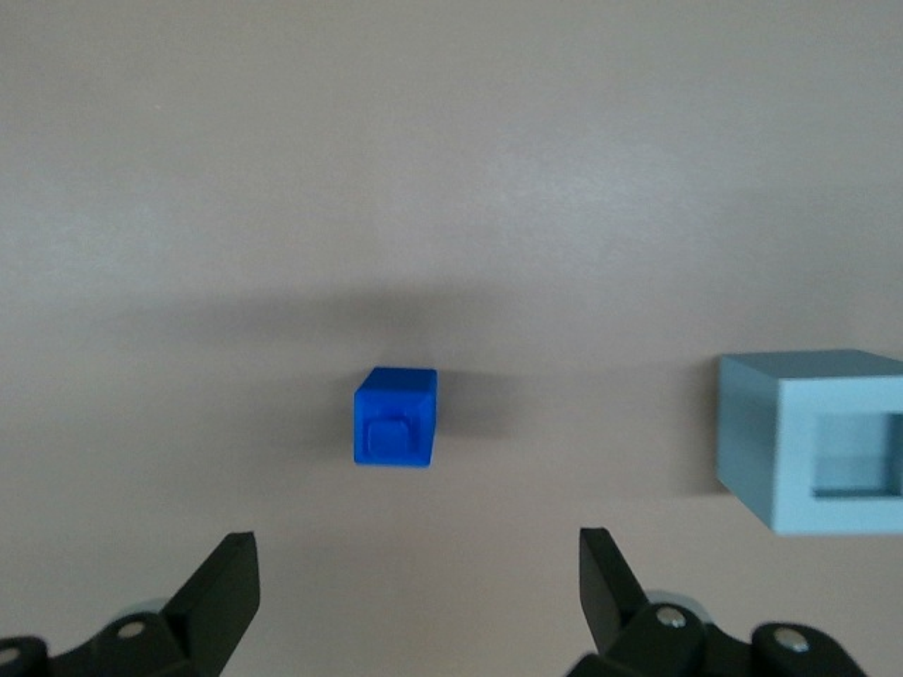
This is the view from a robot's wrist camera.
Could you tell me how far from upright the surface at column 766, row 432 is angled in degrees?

3

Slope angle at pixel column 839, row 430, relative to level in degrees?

4

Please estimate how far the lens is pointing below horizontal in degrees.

80

